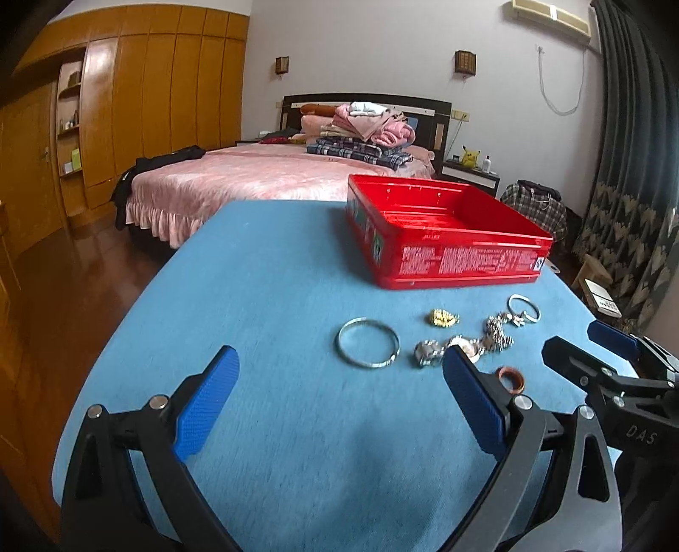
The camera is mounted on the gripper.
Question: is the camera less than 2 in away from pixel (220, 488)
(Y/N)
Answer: N

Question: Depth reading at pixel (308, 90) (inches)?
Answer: 96.3 in

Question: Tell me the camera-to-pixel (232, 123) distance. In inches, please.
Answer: 117.7 in

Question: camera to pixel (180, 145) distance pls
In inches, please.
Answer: 96.6 in

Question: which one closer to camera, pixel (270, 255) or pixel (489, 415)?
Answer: Pixel (489, 415)

